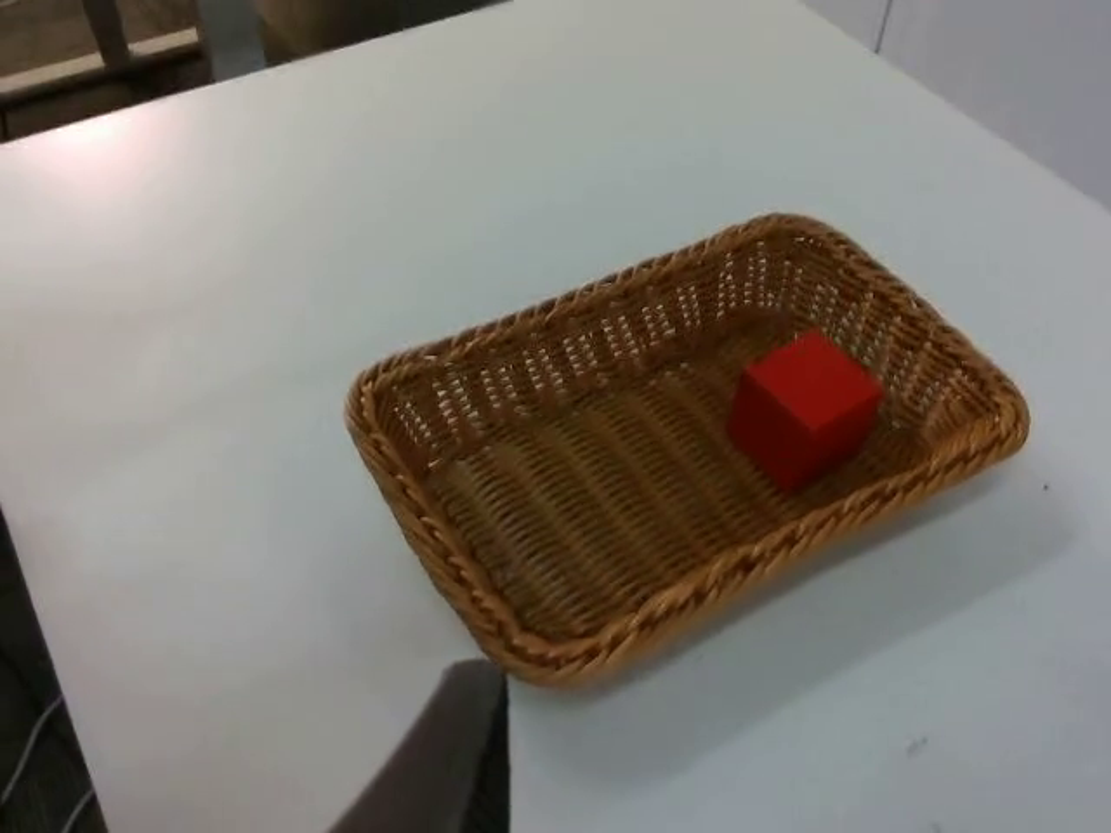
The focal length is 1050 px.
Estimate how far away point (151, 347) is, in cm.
61.0
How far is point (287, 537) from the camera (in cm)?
52.6
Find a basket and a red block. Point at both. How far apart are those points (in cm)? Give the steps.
Basket: at (568, 490), depth: about 53.2 cm
Red block: at (804, 403), depth: about 50.0 cm
Gap in the image plane: about 11.9 cm
Depth gap = 53.2 - 50.0 = 3.2 cm
Distance = sqrt(gap in the image plane^2 + depth gap^2) = sqrt(11.9^2 + 3.2^2) = 12.3 cm
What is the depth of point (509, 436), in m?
0.553
